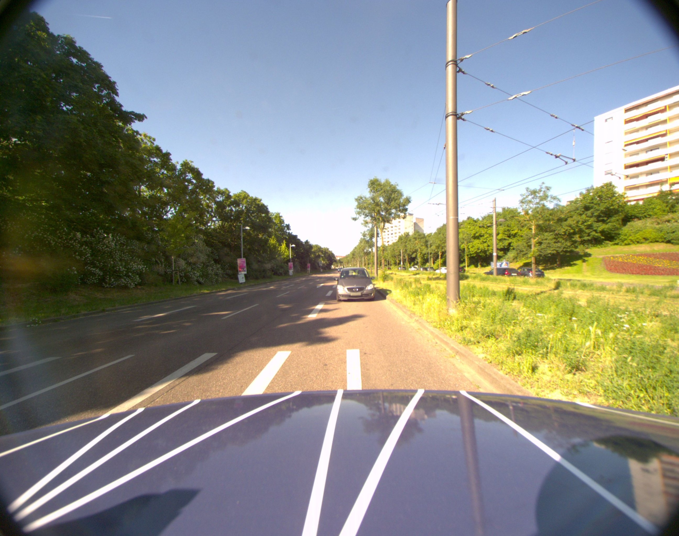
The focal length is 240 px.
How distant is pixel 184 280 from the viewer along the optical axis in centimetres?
1967

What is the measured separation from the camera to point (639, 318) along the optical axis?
6428 mm

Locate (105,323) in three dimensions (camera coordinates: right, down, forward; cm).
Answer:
(-836, 187, 846)

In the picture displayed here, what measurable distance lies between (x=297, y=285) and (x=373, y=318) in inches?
658

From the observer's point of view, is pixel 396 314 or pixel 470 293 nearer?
pixel 396 314

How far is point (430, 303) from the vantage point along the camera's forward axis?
8291 mm

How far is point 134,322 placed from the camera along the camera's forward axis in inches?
334

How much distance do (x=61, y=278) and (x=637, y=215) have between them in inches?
2496

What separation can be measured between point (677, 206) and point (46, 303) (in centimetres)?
6905

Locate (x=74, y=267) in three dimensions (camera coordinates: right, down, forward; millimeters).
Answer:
(-14613, -203, 13086)

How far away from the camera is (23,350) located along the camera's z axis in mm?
5637

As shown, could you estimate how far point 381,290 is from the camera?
50.5ft

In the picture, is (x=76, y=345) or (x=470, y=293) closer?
(x=76, y=345)

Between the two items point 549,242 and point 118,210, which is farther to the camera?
point 549,242

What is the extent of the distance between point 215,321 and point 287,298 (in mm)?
5822

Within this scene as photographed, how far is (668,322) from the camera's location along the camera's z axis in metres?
5.64

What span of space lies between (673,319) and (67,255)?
932 inches

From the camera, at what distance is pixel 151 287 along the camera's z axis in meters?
16.8

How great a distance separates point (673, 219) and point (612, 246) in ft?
22.3

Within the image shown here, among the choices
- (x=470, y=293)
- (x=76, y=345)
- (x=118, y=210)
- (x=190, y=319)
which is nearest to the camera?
(x=76, y=345)

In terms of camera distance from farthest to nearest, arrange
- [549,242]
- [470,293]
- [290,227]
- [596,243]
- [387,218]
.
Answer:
[290,227], [596,243], [549,242], [387,218], [470,293]

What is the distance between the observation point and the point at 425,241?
47186 millimetres

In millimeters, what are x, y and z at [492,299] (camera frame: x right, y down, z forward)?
(6342, 1194, 9960)
